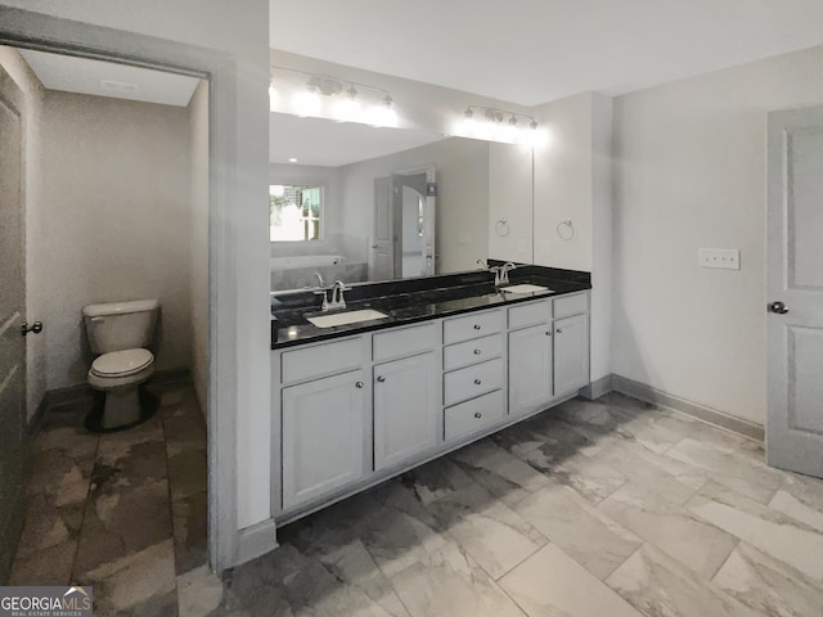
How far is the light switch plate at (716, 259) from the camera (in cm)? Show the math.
Edge pixels: (698, 258), (740, 259)
Actual size ≈ 27.3 cm
Size in pixels = √((740 - 698)² + (259 - 258)²) = 42 px
Focal length ≈ 440 px
Depth = focal length × actual size / size in pixels = 440 × 27.3 / 42 = 286.0 cm
